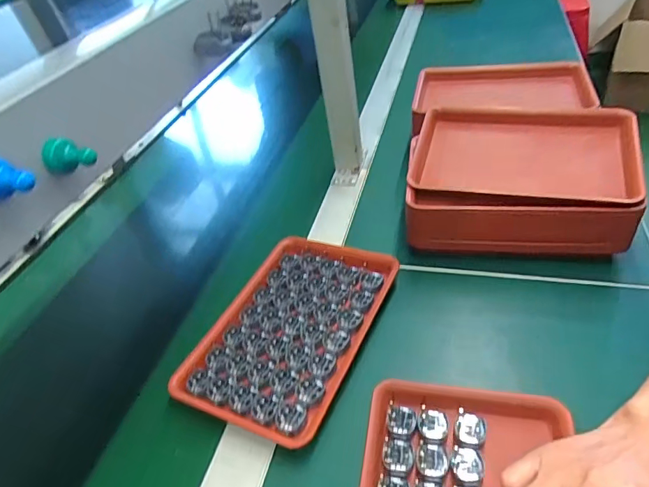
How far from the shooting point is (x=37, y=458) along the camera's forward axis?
84.9 cm

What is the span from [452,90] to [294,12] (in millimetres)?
629

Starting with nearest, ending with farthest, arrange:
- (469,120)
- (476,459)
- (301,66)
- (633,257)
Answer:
(476,459) < (633,257) < (469,120) < (301,66)

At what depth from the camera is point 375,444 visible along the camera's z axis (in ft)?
1.237

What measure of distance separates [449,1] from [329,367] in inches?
46.67

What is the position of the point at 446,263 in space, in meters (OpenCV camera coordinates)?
(0.143, 0.023, 0.532)

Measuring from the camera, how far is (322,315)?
48.6 centimetres

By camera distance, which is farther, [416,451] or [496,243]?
[496,243]

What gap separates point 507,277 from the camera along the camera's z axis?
506mm

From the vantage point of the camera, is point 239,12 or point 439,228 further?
point 439,228

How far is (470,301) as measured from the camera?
1.602 ft

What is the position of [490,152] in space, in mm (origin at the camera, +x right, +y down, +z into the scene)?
(215, -118, 593)

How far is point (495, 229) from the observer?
1.631 feet

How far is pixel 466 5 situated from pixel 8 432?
1.451 m

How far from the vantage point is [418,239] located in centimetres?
52.8

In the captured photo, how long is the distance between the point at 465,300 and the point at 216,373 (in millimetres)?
269

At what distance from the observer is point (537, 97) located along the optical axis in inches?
28.50

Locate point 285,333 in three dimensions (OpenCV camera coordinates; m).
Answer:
(-0.040, 0.094, 0.475)

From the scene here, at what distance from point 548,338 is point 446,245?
146mm

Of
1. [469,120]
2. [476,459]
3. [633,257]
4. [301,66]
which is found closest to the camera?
[476,459]

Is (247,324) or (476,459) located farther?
(247,324)

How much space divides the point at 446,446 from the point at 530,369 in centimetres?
11.7

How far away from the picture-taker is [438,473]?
0.354 meters
